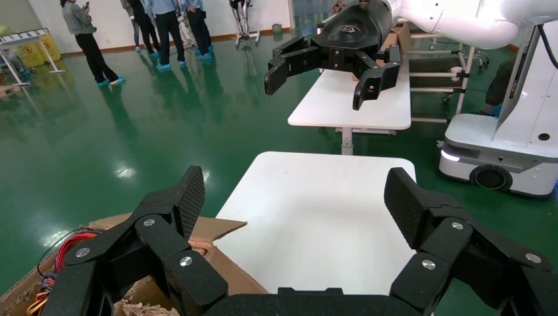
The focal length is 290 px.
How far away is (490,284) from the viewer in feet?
0.318

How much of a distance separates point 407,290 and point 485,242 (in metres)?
0.047

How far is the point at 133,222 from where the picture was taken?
0.107 m

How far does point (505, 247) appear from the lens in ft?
0.312

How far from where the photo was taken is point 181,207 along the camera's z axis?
12.3 cm

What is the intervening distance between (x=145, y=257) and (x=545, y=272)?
0.421 ft

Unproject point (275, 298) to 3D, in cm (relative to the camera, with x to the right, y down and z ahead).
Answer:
(-0.1, 3.3, 6.9)

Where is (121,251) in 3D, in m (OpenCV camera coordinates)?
(-0.054, 0.031, 0.097)

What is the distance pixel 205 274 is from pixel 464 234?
0.087 meters

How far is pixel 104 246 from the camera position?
9.4 centimetres

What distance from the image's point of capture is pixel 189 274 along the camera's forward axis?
81mm

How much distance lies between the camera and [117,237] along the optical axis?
99 mm

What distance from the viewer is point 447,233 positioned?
0.098m

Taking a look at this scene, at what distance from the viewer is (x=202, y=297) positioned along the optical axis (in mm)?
74

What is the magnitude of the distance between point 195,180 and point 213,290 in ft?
0.254

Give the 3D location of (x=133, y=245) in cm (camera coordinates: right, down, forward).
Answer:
(-5.1, 3.0, 10.0)
